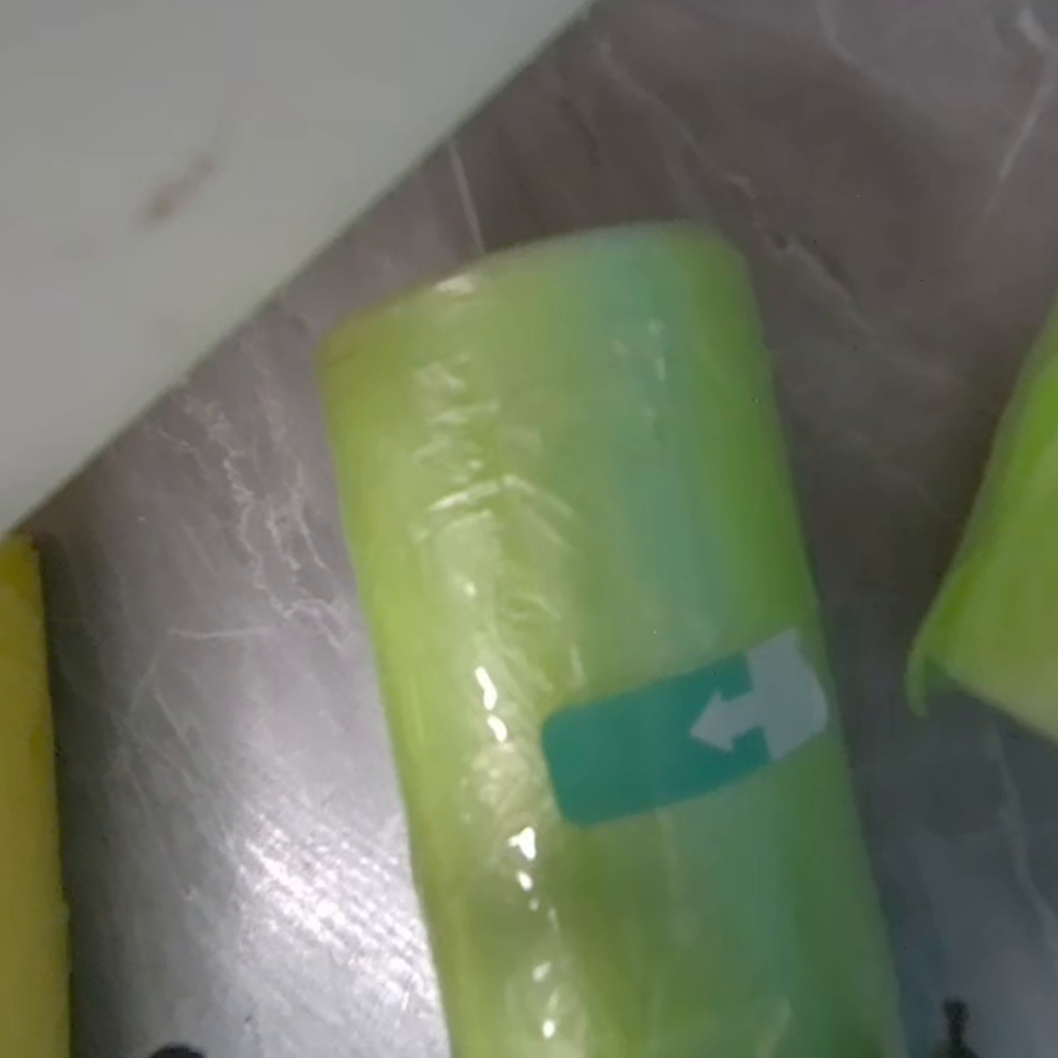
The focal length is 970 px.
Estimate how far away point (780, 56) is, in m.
0.123
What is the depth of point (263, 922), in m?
0.151
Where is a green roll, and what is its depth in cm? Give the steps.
Position in the image: (590, 632)
Edges: (420, 898), (855, 814)
Size in pixels = √((855 - 420)² + (898 - 814)²) = 443 px
Real size ≈ 4.4 cm
Distance = focal length × real size / size in pixels = 970 × 4.4 / 443 = 9.6 cm
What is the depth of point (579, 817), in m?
0.088
